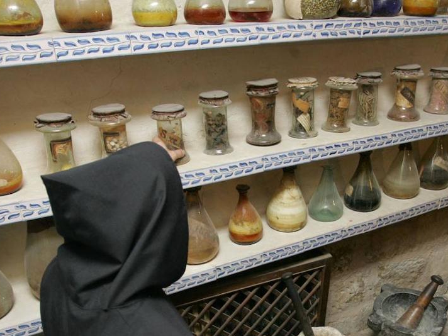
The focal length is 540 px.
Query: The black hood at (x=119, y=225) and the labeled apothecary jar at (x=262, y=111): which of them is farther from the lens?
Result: the labeled apothecary jar
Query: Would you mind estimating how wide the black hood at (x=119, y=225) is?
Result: approx. 0.9 feet
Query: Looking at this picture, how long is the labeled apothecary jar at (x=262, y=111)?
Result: approx. 0.7 feet
